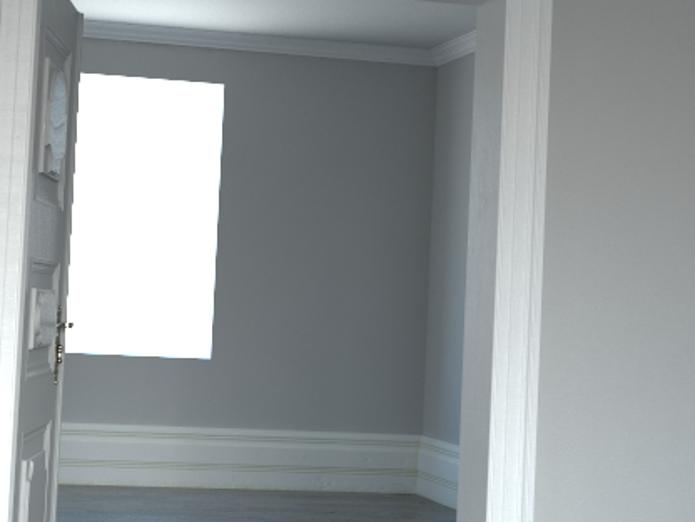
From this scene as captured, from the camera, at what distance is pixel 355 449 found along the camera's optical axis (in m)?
9.15

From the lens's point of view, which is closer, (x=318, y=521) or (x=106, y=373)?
(x=318, y=521)

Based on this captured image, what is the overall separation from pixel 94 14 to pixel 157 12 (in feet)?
1.30

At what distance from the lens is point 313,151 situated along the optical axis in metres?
9.14

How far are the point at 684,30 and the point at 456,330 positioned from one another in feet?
14.4

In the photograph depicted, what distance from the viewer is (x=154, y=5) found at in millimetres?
8160

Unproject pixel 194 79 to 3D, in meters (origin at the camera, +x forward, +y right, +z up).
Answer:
(8.92, -0.92, 1.10)

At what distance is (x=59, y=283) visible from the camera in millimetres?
4802

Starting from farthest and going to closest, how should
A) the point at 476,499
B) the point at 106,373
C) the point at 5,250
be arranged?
the point at 106,373
the point at 476,499
the point at 5,250

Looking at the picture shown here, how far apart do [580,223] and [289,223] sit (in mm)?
4690

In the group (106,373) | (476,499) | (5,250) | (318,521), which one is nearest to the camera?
(5,250)

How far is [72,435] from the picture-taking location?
863cm

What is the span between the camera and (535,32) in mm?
4455

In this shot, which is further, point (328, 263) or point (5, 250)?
point (328, 263)

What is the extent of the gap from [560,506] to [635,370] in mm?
464

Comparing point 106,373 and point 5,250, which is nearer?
point 5,250

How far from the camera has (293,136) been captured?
9095mm

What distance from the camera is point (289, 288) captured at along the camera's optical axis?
29.8 ft

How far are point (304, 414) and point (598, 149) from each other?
4832 mm

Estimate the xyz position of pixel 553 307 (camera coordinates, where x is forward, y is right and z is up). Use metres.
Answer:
(4.48, 0.60, -0.13)

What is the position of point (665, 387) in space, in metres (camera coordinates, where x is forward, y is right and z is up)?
(4.58, 0.94, -0.37)

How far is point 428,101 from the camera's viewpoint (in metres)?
9.36

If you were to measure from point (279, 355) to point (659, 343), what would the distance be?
15.3ft
